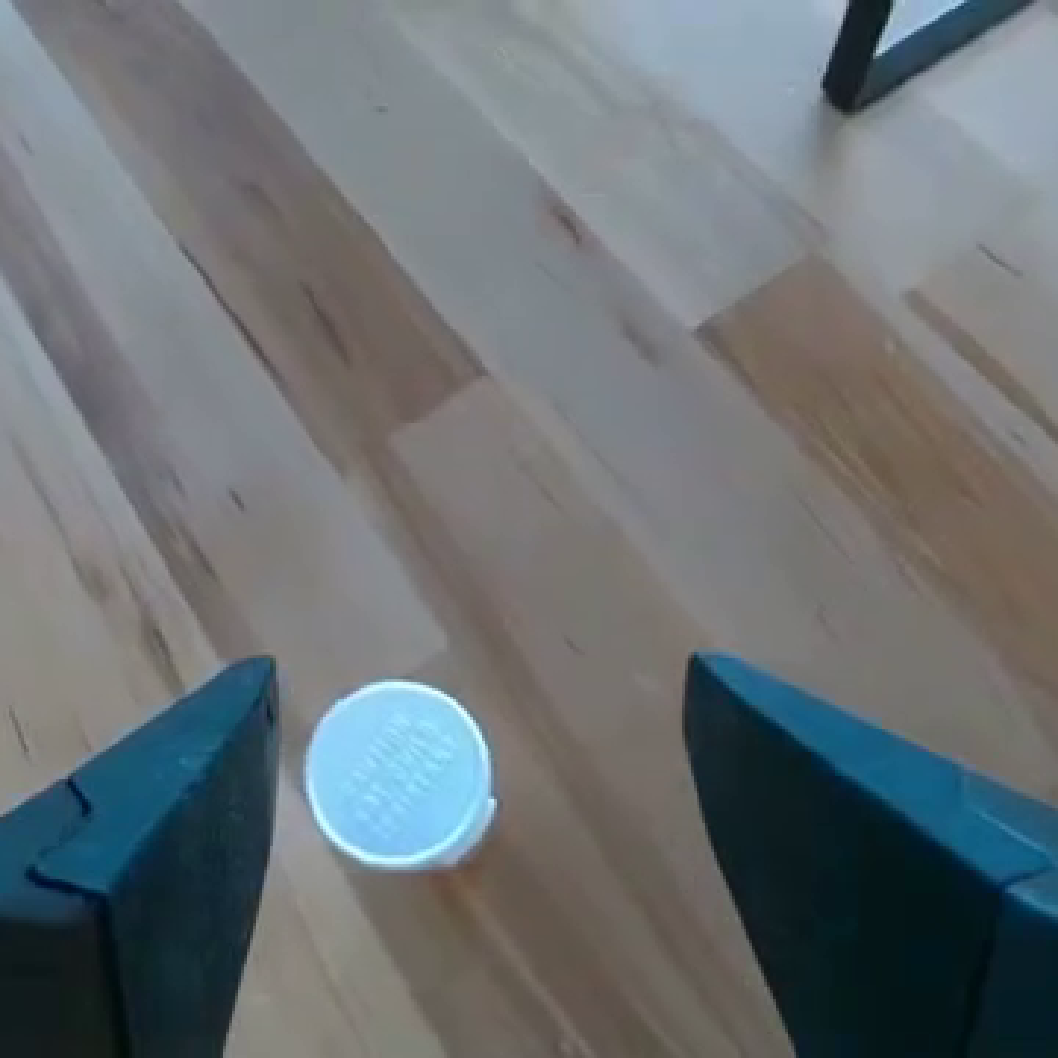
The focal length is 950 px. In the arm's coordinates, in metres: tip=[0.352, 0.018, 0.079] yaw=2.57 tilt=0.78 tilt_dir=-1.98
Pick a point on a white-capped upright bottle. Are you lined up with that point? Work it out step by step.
White-capped upright bottle: pixel (395, 777)
Going straight down, the gripper lands at: (534, 800)
Error right in the image ≈ -0.017 m
Error up in the image ≈ -0.005 m (as if seen from straight overhead; perspective puts the point's pixel above the landing spot)
Image right, in the arm's axes = (cos(yaw), sin(yaw)) = (cos(2.57), sin(2.57)) = (-0.841, 0.541)
Image up, in the arm's axes = (-sin(yaw), cos(yaw)) = (-0.541, -0.841)
Move = error right × image right + error up × image up = -0.017 × (-0.841, 0.541) + (-0.005) × (-0.541, -0.841) = (0.017, -0.005) m
Target = tip + move = (0.352, 0.018) + (0.017, -0.005) = (0.369, 0.013) m
Length of the move = √(0.017² + (-0.005)²) = 0.018 m
Lined up (within 0.02 m)? 0.018 < 0.02, so yes
